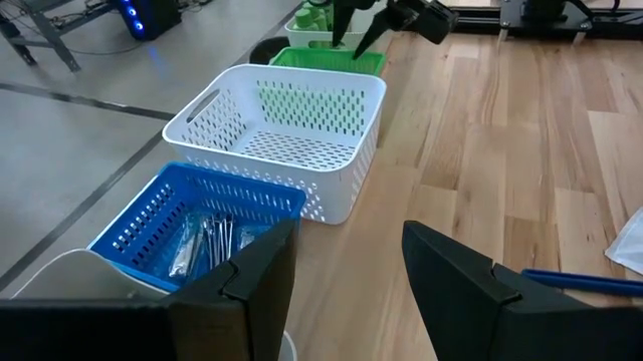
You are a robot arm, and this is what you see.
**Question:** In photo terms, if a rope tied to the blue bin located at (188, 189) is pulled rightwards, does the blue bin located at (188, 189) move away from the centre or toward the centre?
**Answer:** Toward the centre

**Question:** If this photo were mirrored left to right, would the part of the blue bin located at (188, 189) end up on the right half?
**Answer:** Yes

